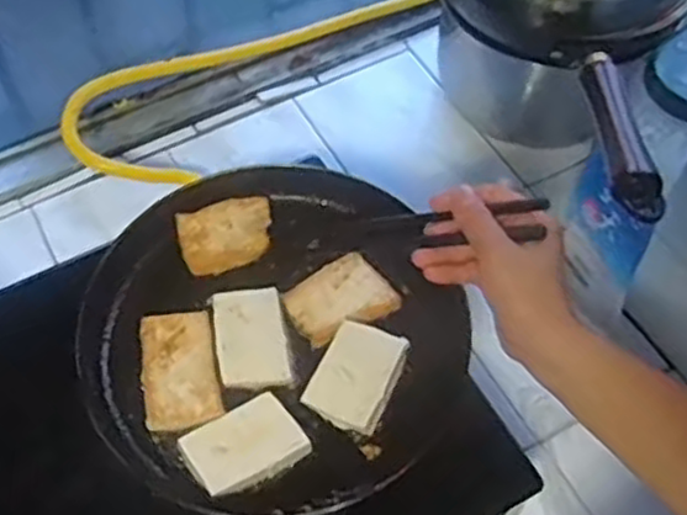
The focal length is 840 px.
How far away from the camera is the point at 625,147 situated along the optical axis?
61.0 centimetres

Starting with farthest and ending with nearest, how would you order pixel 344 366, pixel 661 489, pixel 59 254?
1. pixel 59 254
2. pixel 344 366
3. pixel 661 489

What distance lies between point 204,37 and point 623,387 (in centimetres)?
61.5

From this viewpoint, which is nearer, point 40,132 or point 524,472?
point 524,472

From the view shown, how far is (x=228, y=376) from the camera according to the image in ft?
2.039

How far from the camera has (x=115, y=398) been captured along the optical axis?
607 millimetres

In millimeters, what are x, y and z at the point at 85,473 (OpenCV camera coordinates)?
(-191, 160, 616)

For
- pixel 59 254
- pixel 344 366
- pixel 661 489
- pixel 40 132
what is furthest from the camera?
pixel 40 132

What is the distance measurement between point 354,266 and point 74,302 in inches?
8.58

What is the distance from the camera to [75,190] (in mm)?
848

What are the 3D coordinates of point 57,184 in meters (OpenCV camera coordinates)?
(-0.293, -0.075, 0.852)

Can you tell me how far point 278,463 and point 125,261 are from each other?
201 mm

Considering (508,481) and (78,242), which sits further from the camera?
(78,242)

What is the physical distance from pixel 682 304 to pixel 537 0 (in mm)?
279

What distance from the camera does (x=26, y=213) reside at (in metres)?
0.833

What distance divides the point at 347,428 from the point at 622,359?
0.204 metres

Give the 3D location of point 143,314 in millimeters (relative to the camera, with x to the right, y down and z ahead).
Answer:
(-153, 44, 640)

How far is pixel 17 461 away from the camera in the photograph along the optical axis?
60.6cm

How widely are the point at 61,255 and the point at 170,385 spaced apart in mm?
258

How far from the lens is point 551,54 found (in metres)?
0.724

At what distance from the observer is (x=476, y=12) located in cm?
74.8

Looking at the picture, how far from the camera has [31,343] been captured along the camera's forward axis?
0.622 m

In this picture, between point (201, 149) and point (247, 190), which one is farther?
point (201, 149)
